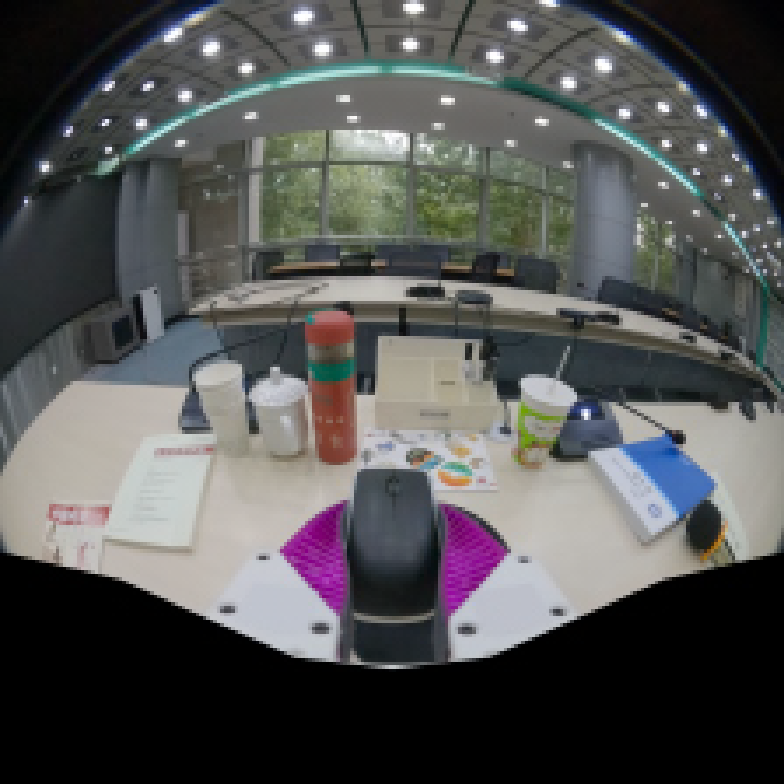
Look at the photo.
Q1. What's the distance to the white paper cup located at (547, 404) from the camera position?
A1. 15.1 in

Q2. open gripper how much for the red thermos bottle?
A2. 2.0 in

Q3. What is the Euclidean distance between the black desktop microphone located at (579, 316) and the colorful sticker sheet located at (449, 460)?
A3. 58.6 in

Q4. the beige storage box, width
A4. 8.0 in

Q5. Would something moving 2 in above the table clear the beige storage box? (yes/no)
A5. no

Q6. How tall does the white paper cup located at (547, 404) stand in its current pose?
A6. 5.3 in

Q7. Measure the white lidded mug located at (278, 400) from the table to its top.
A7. 4.8 in

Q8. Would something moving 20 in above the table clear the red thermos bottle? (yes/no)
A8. yes

